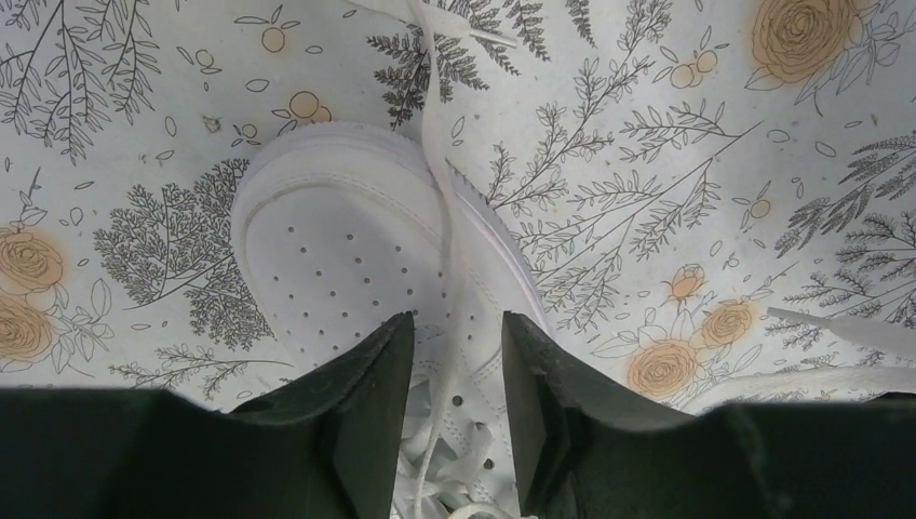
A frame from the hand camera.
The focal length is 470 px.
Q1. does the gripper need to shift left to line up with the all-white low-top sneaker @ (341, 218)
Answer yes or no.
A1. yes

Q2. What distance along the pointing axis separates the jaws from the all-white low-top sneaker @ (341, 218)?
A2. The all-white low-top sneaker @ (341, 218): 2.2 centimeters.

